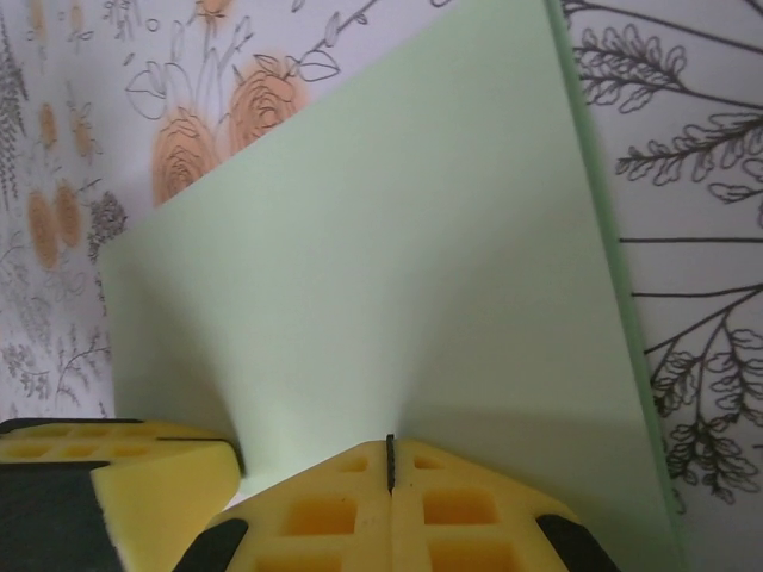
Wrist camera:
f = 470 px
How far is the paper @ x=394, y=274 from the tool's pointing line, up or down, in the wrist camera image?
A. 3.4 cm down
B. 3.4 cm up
B
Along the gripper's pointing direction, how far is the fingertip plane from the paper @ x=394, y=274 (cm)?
1.6 cm
